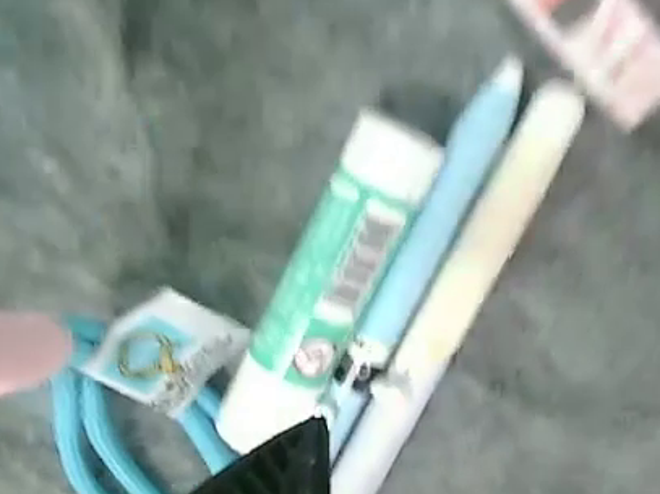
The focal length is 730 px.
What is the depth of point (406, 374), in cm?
17.7
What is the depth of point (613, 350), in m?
0.179
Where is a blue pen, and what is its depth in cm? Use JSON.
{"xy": [482, 130], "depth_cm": 15.8}
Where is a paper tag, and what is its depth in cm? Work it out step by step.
Location: (172, 344)
Opposite edges: (141, 403), (192, 301)
Span in pixels = √((192 − 141)² + (403 − 301)²) = 114 px
Real span ≈ 2.7 cm
Distance = focal length × real span ÷ span in pixels = 730 × 2.7 ÷ 114 = 17.3 cm
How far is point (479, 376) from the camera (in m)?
0.182
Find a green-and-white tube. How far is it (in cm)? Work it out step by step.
Location: (370, 203)
Opposite edges: (286, 271), (363, 308)
Span in pixels = √((363 − 286)² + (308 − 271)²) = 85 px
Real span ≈ 1.9 cm
Distance = focal length × real span ÷ span in pixels = 730 × 1.9 ÷ 85 = 16.3 cm
